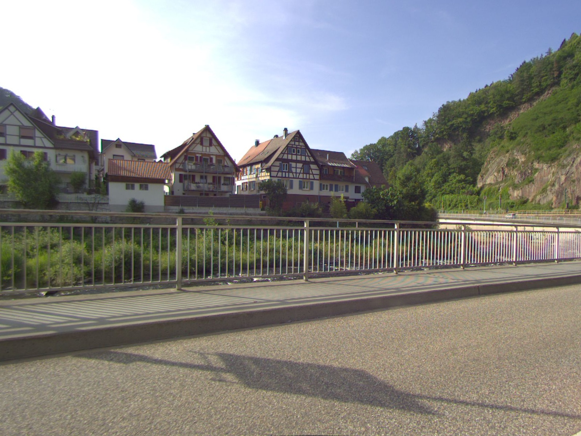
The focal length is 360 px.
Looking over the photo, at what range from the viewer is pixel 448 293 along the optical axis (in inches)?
269

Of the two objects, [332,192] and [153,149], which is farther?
[153,149]

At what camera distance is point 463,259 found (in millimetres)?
9362

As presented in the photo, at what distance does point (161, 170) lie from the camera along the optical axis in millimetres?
47316

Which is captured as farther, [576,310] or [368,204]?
[368,204]

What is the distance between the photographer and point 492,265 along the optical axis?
9.79 meters

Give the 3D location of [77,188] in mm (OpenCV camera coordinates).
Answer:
(-24910, -3282, 43975)

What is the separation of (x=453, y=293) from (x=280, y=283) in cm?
345

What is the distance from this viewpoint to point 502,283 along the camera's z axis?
7.66 m

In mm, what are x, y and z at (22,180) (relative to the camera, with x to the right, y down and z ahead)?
(-28037, -3748, 39756)

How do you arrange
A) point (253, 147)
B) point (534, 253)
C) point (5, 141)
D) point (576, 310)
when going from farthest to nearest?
1. point (253, 147)
2. point (5, 141)
3. point (534, 253)
4. point (576, 310)

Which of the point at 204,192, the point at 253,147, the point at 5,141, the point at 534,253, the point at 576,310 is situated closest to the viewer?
the point at 576,310

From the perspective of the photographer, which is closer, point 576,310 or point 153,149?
point 576,310

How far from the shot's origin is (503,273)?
8.66 m

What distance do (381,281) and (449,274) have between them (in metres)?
2.13

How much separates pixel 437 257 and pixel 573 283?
345cm

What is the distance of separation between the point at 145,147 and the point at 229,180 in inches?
1011

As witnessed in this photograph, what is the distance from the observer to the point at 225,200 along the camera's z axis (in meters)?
49.7

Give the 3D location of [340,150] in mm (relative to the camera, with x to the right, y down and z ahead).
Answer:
(9136, -11742, 64614)

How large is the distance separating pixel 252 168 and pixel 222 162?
8.45 metres

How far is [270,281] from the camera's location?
6.93 metres

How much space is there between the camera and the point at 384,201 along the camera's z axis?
5728 cm

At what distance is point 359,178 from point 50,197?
149 feet
